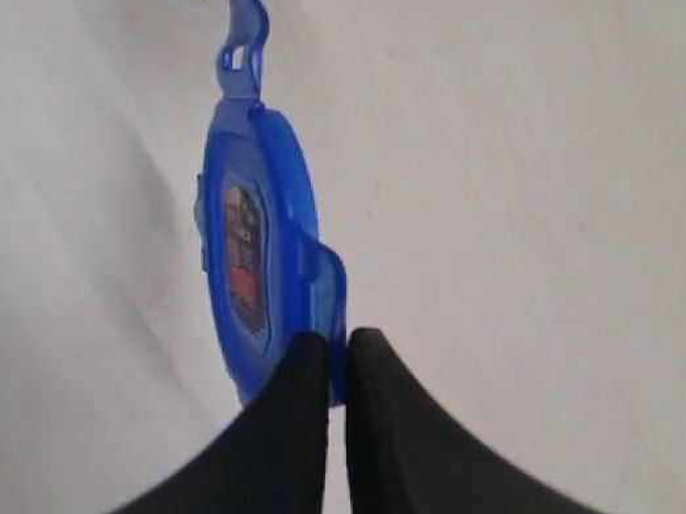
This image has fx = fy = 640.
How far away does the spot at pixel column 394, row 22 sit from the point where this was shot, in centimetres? 31.4 cm.
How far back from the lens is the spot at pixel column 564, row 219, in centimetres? 36.4 cm.
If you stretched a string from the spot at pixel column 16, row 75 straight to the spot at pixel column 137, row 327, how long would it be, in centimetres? 10.6 cm.
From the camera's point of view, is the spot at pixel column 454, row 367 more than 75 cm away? No.
